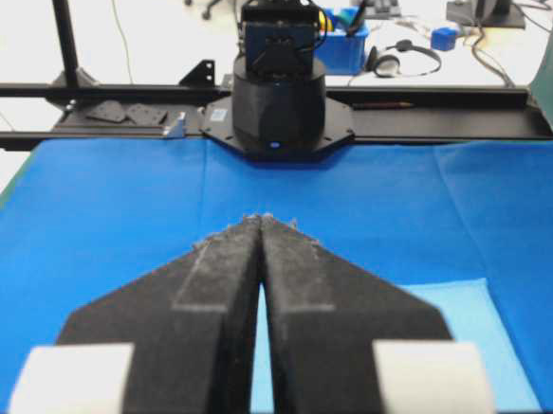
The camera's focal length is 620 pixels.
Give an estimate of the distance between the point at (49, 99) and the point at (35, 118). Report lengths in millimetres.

approximately 49 millimetres

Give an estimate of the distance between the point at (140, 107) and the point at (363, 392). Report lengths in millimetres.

approximately 865 millimetres

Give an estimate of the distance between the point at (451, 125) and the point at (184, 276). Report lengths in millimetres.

approximately 800 millimetres

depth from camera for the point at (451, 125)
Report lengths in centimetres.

approximately 85.3 centimetres

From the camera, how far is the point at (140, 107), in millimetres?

approximately 899 millimetres

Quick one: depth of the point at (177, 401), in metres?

approximately 0.076 metres

